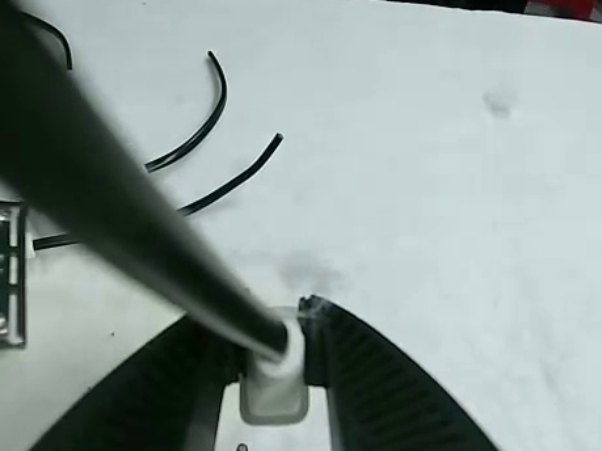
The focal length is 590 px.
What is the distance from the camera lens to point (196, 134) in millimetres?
315

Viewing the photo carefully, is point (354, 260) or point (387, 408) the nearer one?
point (387, 408)

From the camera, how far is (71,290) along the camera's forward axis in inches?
10.08

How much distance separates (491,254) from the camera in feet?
0.930

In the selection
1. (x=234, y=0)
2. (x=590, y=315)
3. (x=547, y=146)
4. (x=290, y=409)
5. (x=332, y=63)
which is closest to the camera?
(x=290, y=409)

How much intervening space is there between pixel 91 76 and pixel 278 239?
0.166 meters

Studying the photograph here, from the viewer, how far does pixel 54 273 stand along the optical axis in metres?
0.261

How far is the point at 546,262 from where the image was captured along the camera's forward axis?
0.283 metres

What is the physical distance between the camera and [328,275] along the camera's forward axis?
0.882 ft

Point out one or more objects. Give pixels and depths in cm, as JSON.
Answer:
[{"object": "small white two-prong plug", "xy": [273, 397], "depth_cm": 12.3}]

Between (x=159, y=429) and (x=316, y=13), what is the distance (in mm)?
380

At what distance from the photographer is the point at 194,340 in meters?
0.113

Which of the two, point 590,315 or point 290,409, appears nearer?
point 290,409

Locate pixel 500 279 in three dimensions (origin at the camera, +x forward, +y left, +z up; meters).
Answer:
(0.274, -0.092, -0.025)

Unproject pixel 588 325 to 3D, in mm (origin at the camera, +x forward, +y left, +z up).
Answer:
(260, -126, -44)

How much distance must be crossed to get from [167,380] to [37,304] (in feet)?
0.573

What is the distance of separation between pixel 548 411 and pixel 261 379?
0.522 ft

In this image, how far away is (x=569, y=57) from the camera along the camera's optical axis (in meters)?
0.405
